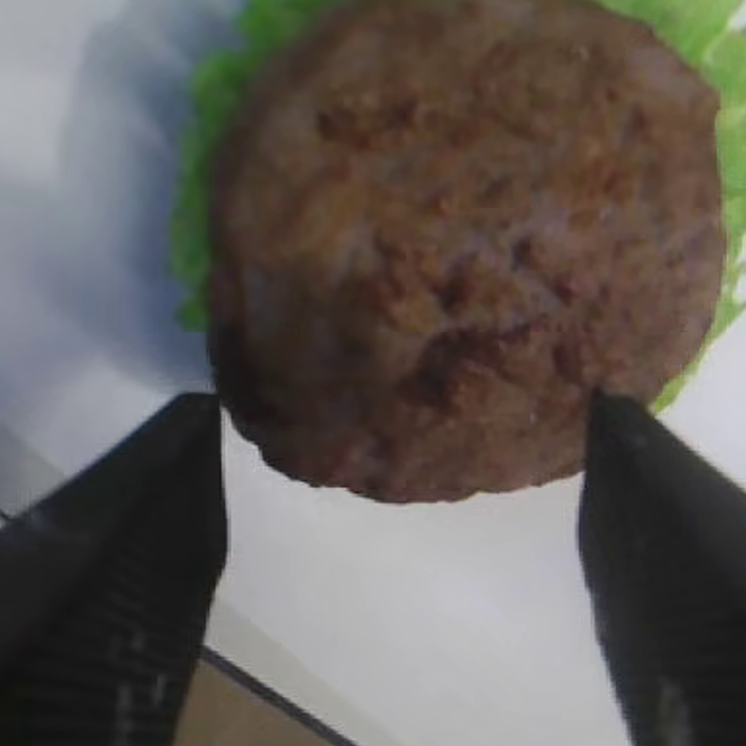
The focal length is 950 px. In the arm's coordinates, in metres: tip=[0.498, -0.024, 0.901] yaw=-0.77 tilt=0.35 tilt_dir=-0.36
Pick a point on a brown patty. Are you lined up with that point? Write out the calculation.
Brown patty: at (465, 234)
Where the gripper would land: (352, 395)
Offset right in the image ≈ 0.018 m
Offset up in the image ≈ 0.024 m
Image right, in the arm's axes = (cos(yaw), sin(yaw)) = (cos(-0.77), sin(-0.77)) = (0.718, -0.696)
Image up, in the arm's axes = (-sin(yaw), cos(yaw)) = (0.696, 0.718)
Move = offset right × image right + offset up × image up = 0.018 × (0.718, -0.696) + 0.024 × (0.696, 0.718) = (0.030, 0.005) m
Goal = tip + move = (0.498, -0.024) + (0.030, 0.005) = (0.528, -0.019) m
Distance to move = √(0.030² + 0.005²) = 0.030 m
Lined up (within 0.02 m)? 0.030 ≥ 0.02, so no
